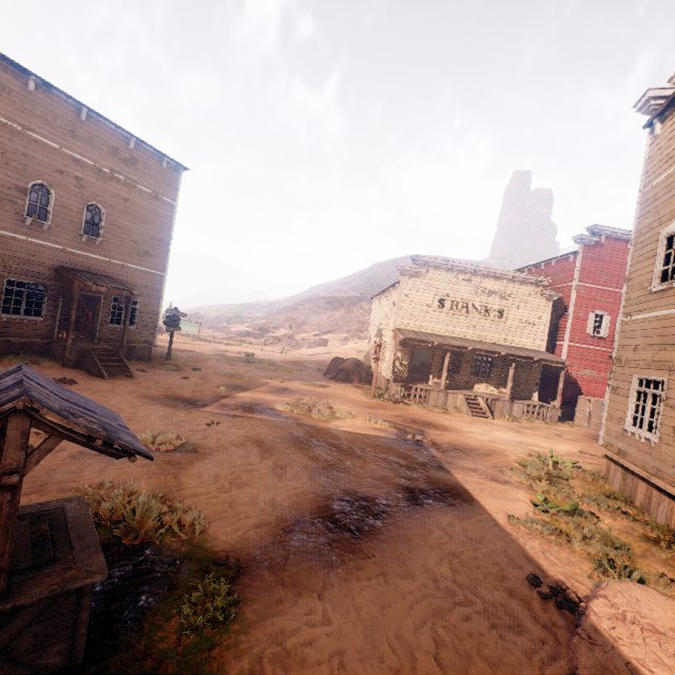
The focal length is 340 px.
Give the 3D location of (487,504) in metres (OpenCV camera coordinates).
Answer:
(3.30, 3.67, 7.42)

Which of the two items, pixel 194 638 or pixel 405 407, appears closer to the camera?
pixel 194 638

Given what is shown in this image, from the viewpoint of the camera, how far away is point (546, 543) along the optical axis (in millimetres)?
6074

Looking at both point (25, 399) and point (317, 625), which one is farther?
point (317, 625)

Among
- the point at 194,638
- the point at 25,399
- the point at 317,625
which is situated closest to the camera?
the point at 25,399

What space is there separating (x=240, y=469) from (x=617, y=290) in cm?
2633

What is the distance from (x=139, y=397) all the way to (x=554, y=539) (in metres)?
12.1

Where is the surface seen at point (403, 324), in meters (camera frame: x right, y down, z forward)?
(4.17, -0.83, 21.38)

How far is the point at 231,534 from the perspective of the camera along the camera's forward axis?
5035mm

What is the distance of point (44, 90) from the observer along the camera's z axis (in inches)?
524

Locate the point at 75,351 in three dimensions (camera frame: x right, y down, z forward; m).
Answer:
(-10.76, 0.58, 13.86)

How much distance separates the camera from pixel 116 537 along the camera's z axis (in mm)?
4566

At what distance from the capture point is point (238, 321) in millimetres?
65812

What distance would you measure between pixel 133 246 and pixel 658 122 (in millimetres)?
21306

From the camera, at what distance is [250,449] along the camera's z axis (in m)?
8.27

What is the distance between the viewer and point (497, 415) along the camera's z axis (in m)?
19.8

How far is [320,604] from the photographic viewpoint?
3961 mm

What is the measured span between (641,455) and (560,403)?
50.4 feet

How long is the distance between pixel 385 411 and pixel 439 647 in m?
12.3

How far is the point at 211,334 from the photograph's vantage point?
5650cm

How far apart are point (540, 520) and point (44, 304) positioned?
18.8m

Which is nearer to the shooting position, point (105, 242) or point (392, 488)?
point (392, 488)

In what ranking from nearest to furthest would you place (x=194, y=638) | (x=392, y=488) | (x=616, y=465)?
(x=194, y=638), (x=392, y=488), (x=616, y=465)
